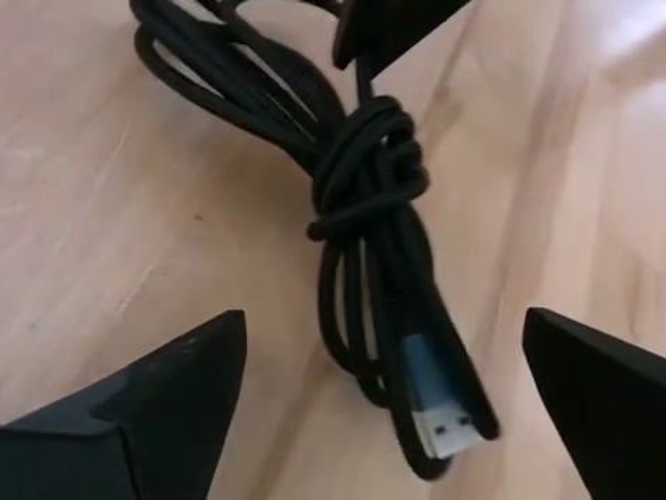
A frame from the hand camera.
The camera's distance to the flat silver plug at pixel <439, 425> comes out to 0.109 m.
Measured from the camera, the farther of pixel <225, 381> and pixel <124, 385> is pixel <225, 381>.
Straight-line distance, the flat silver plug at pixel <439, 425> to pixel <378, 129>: 0.074 m.
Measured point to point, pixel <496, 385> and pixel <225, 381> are 0.101 m apart.
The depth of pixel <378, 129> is 0.111 m.
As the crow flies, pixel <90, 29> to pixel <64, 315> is 0.083 m.
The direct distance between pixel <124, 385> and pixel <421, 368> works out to 0.069 m.
